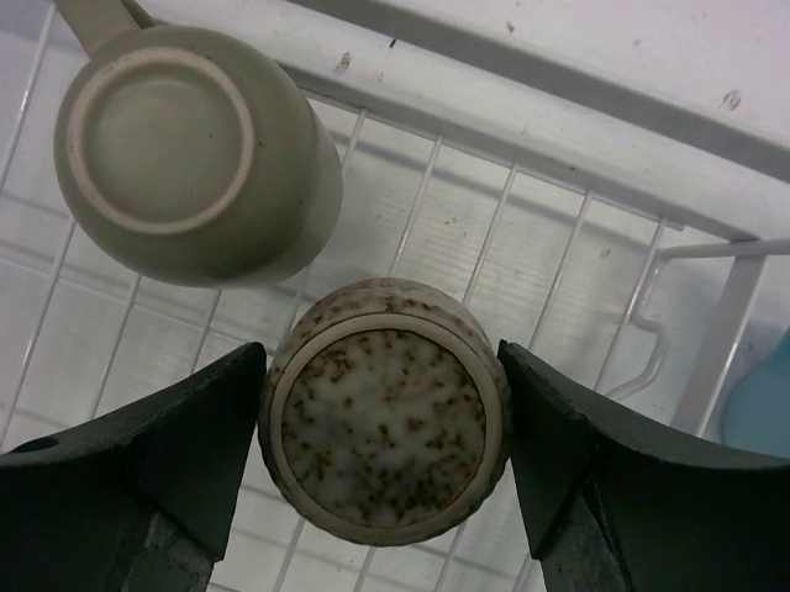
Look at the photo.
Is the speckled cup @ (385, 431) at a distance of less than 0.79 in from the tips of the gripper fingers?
no
